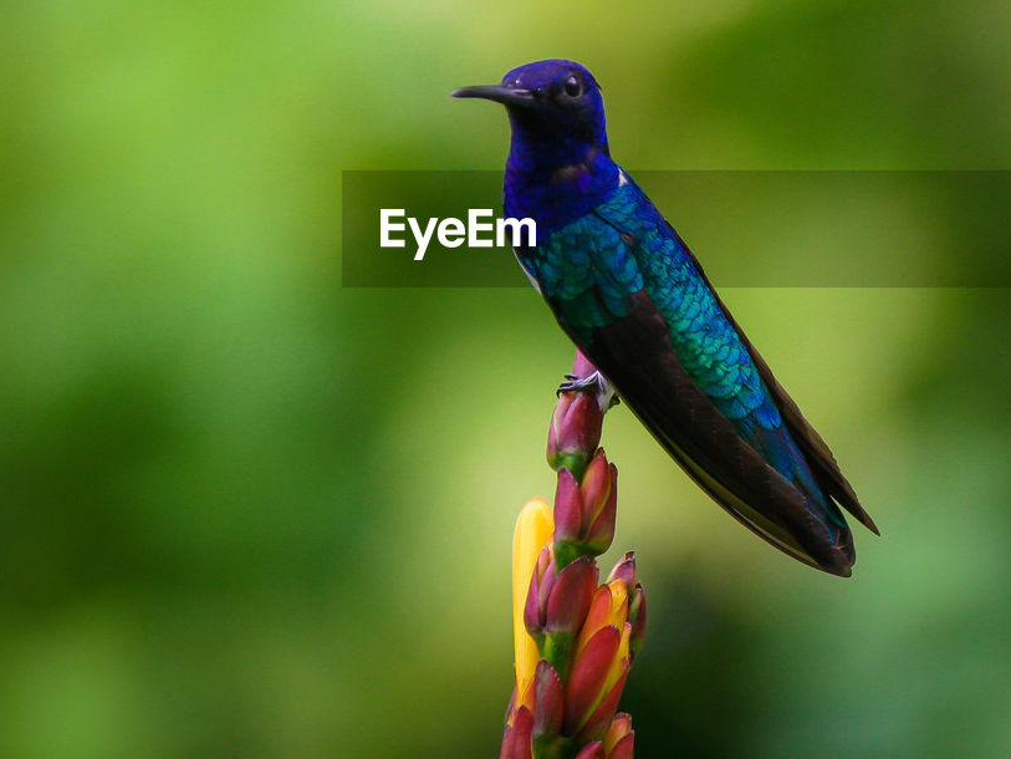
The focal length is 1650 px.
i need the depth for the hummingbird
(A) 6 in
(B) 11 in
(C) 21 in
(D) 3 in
(B)
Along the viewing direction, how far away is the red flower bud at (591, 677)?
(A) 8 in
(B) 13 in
(A)
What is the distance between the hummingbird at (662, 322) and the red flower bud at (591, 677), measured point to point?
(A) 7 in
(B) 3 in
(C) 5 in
(B)
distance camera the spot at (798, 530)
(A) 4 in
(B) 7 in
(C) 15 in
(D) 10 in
(D)
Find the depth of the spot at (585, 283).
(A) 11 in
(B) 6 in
(A)
